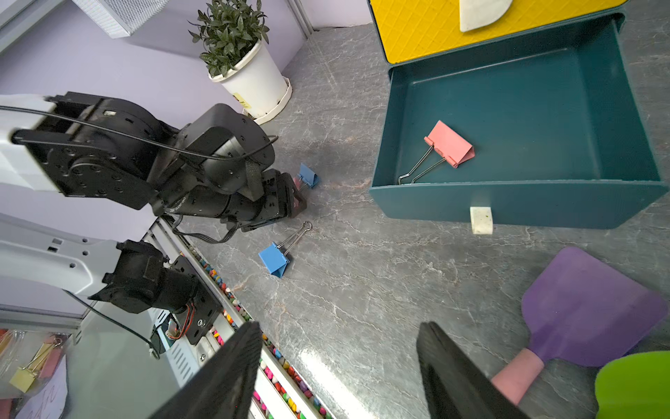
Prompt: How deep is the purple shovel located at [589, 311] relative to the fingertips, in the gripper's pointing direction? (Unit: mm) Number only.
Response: 85

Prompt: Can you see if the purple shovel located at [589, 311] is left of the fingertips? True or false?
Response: False.

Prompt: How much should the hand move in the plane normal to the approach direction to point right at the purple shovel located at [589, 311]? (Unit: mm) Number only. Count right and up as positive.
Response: [223, -85]

